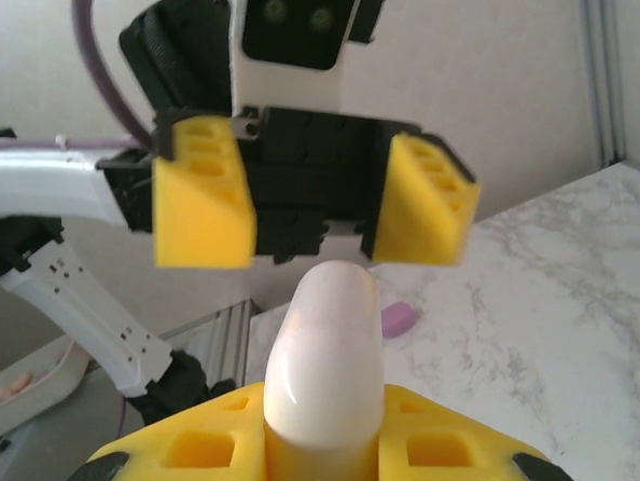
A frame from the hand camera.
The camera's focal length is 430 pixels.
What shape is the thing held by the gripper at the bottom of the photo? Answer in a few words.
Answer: Oblong with a rounded end
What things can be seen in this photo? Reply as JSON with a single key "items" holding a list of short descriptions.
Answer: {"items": ["white and black robot arm", "yellow gripper fingers", "glossy white rounded object", "small pinkish-purple object", "marble-patterned surface", "pale wall", "metal rails", "white tray or bin", "purple cable"]}
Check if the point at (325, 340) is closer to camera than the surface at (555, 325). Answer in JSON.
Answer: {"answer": true}
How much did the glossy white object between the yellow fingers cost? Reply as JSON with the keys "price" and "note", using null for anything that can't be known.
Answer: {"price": null, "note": "The photo doesn't show what the object cost."}
